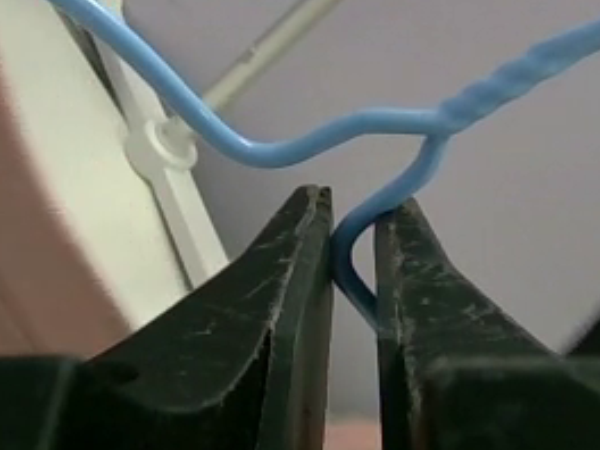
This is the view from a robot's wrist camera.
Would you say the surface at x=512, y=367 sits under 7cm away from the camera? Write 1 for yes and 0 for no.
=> 1
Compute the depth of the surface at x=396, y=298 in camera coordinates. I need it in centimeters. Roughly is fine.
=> 10cm
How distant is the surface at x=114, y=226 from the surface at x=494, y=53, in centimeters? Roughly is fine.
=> 33cm
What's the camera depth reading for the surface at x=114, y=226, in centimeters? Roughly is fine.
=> 71cm
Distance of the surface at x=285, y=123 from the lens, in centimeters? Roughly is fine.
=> 80cm
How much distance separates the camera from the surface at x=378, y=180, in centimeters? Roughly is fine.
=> 78cm
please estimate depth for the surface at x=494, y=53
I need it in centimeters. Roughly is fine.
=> 70cm
